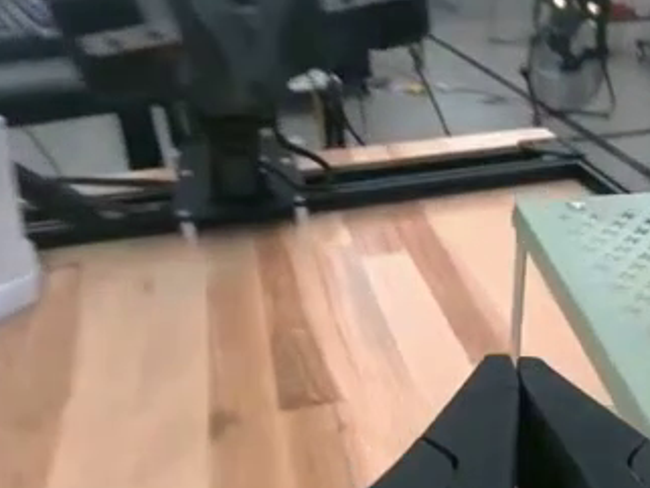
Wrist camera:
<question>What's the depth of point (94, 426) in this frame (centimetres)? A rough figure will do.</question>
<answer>44</answer>
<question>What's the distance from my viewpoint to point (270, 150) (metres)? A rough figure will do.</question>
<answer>0.74</answer>
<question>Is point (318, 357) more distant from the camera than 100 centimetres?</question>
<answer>Nope.</answer>
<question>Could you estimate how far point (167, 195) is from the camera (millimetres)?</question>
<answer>718</answer>
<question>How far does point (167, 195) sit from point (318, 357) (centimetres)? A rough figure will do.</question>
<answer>31</answer>
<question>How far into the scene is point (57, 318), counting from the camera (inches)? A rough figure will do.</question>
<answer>22</answer>
